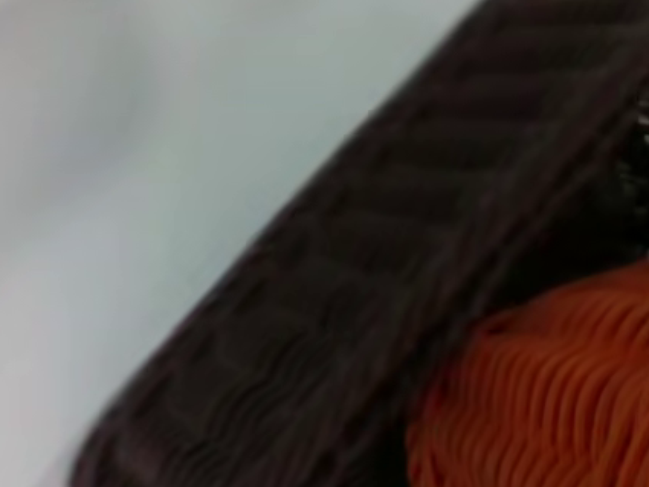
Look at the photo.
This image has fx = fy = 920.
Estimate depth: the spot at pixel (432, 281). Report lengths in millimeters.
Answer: roughly 212 mm
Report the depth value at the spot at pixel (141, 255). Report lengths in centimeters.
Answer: roughly 26 cm
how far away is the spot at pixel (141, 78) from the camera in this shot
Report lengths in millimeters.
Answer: roughly 251 mm
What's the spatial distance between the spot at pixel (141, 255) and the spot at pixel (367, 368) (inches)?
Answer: roughly 4 in
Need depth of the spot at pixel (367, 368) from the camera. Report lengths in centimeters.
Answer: roughly 20 cm
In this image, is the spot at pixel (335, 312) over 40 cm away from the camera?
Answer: no
